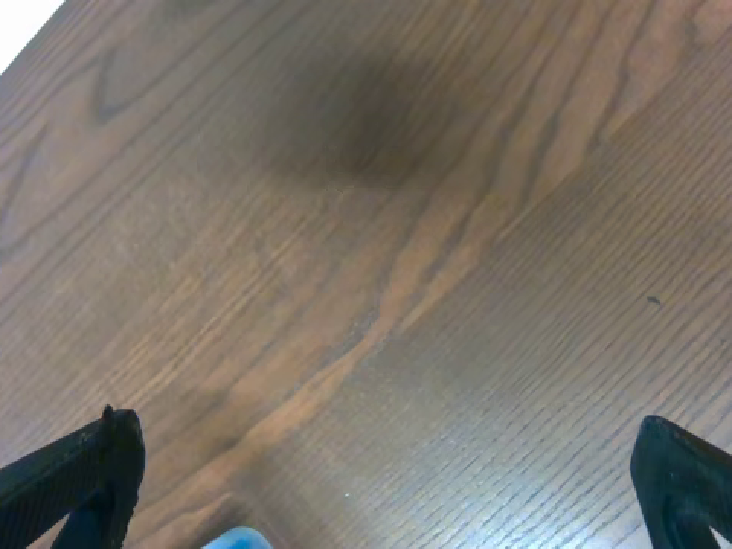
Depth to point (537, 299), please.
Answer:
Estimated at 26.0 cm.
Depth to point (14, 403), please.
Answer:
Estimated at 34.8 cm.
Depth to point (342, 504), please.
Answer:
Estimated at 27.9 cm.
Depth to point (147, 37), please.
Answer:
Estimated at 34.6 cm.
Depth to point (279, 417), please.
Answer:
Estimated at 29.4 cm.
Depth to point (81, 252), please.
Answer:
Estimated at 34.4 cm.
